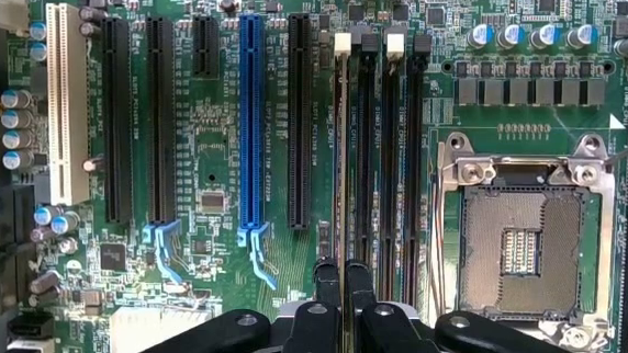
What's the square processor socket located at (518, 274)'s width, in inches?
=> 2
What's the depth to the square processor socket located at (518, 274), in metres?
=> 0.19
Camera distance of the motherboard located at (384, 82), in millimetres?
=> 183
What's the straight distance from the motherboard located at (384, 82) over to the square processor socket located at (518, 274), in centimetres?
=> 10
